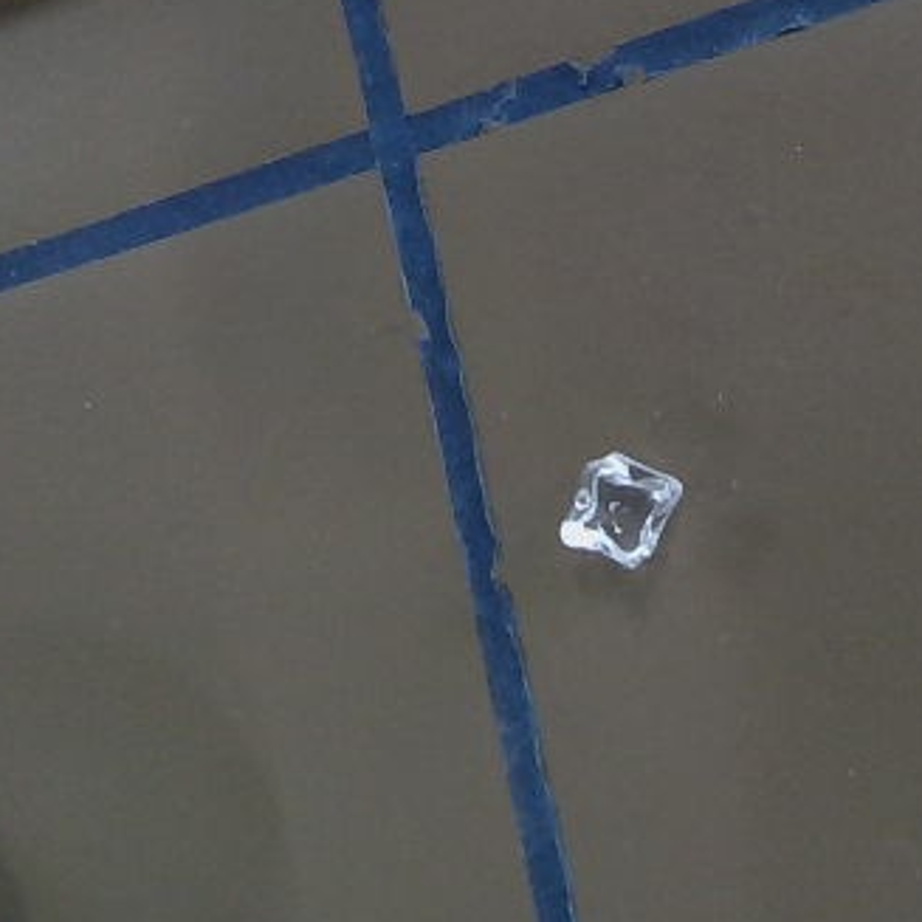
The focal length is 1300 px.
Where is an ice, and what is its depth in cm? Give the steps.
Location: (624, 503)
Edges: (601, 554), (640, 463)
Size in the image = sqrt((640 - 601)^2 + (554 - 463)^2) = 99 px
Real size ≈ 2.2 cm
Depth = focal length * real size / size in the image = 1300 * 2.2 / 99 = 28.9 cm
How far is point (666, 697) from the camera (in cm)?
28.4
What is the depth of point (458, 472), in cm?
30.1
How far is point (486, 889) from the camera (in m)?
0.293
